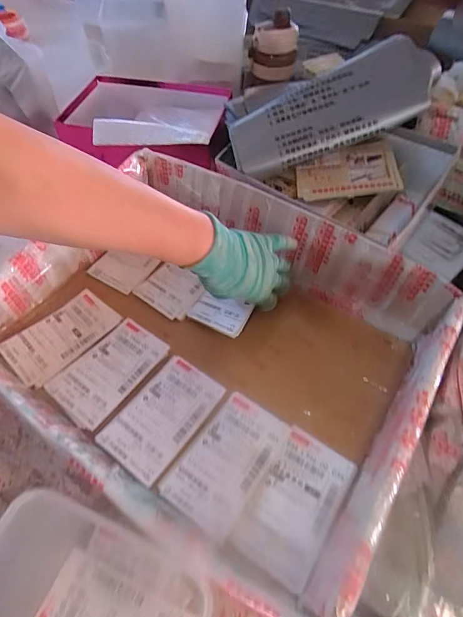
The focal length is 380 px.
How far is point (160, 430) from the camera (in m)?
0.42
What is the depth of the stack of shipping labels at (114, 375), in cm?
45.8
